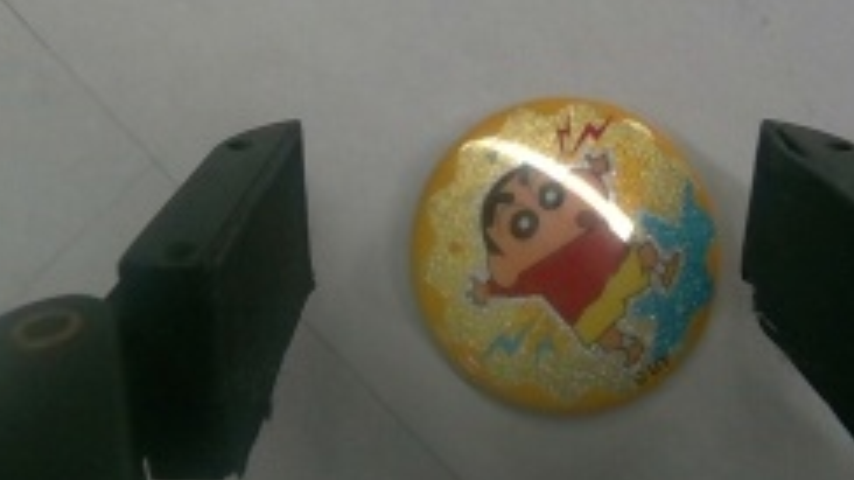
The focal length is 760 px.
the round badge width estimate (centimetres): 4.2
